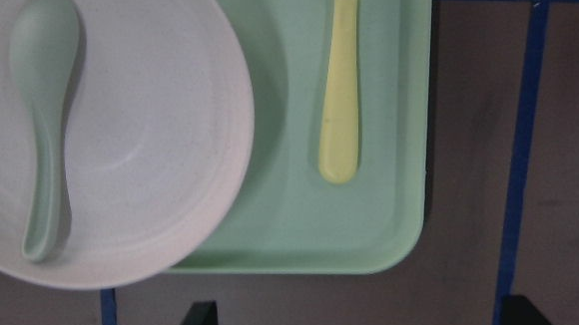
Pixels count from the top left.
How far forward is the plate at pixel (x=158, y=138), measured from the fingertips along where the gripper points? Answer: Around 10.9 cm forward.
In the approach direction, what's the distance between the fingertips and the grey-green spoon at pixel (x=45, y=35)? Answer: That'd be 9.5 cm.
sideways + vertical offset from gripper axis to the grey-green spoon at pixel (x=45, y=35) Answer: You'd move 15.9 cm to the left and 10.5 cm up.
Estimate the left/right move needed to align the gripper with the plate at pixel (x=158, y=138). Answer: Just about 10.6 cm to the left.
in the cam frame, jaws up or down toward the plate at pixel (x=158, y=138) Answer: Should be up.
